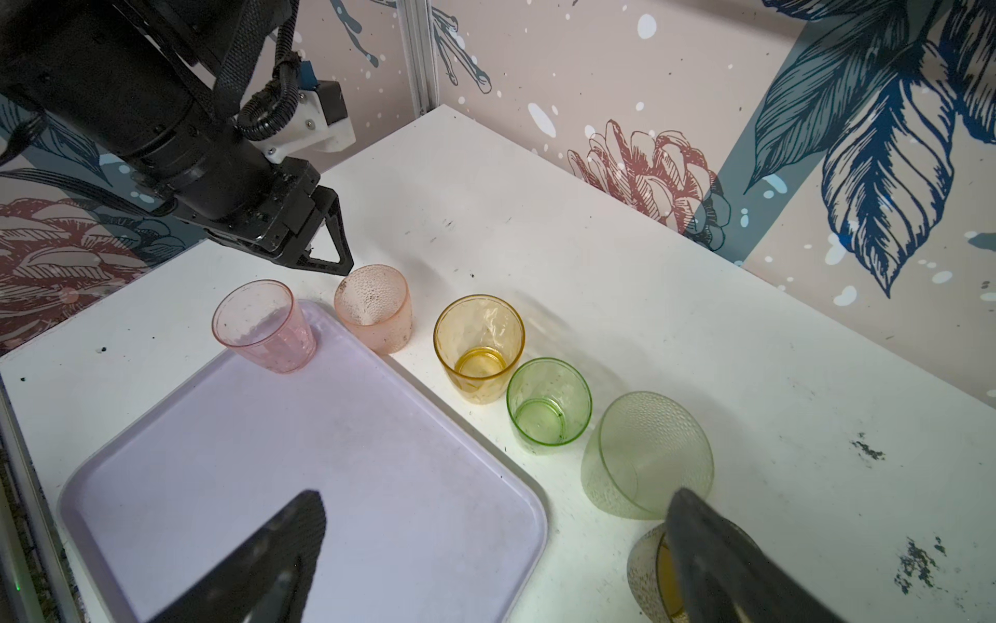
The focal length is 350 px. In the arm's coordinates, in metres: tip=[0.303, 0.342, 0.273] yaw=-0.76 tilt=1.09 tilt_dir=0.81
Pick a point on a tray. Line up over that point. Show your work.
Tray: at (433, 541)
Where the gripper would land: (493, 552)
Error right in the picture ≈ -0.052 m
Error up in the picture ≈ 0.008 m
Picture right, in the arm's axes = (cos(yaw), sin(yaw)) = (cos(-0.76), sin(-0.76)) = (0.725, -0.689)
Picture up, in the arm's axes = (-sin(yaw), cos(yaw)) = (0.689, 0.725)
Move = error right * picture right + error up * picture up = -0.052 * (0.725, -0.689) + 0.008 * (0.689, 0.725) = (-0.032, 0.042) m
Goal = tip + move = (0.303, 0.342) + (-0.032, 0.042) = (0.271, 0.384) m
Distance to move = sqrt((-0.032)^2 + 0.042^2) = 0.053 m
Already lined up (within 0.02 m)? 0.053 >= 0.02, so no
